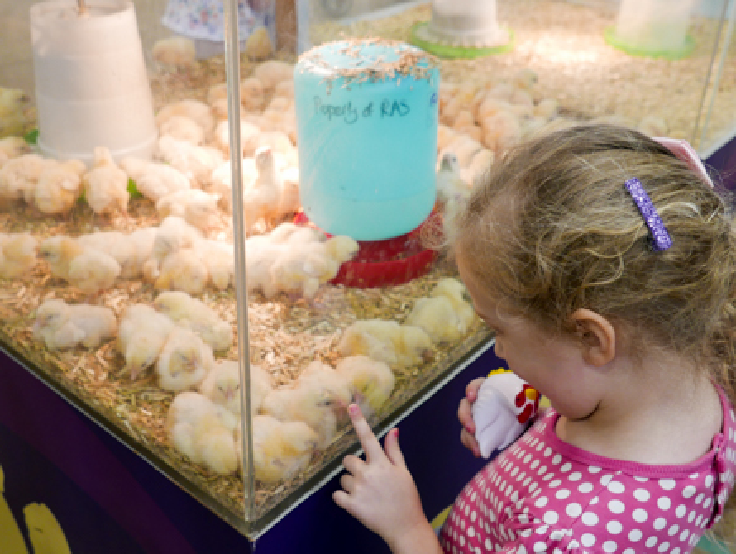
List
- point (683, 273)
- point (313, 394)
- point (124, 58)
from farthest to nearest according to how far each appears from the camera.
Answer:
point (124, 58)
point (313, 394)
point (683, 273)

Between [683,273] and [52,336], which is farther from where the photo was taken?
[52,336]

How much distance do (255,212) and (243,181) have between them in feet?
0.17

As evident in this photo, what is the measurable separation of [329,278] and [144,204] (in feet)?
0.95

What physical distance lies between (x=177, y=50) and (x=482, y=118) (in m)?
0.61

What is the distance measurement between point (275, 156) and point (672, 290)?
1.35ft

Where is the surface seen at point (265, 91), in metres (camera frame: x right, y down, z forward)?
(-0.11, -0.19, 0.82)

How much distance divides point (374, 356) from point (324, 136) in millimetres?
263

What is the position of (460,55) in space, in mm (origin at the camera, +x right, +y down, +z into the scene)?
(190, -456, 1625)

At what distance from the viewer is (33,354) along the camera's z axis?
0.99 m

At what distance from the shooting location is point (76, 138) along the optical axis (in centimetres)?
110

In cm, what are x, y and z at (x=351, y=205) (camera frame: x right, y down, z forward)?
(-2, -9, 97)

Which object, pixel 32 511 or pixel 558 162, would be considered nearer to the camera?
pixel 558 162

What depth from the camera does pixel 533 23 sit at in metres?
1.82

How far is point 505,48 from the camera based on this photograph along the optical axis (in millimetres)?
1759

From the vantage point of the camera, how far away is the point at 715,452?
0.74 metres

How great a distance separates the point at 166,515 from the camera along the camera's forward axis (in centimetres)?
88

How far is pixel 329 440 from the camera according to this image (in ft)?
2.84

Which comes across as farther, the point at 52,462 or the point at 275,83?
the point at 52,462

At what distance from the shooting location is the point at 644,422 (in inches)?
28.6

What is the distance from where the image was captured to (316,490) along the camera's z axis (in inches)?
33.2

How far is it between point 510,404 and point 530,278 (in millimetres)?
315

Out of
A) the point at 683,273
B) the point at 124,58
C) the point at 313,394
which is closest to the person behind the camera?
the point at 683,273
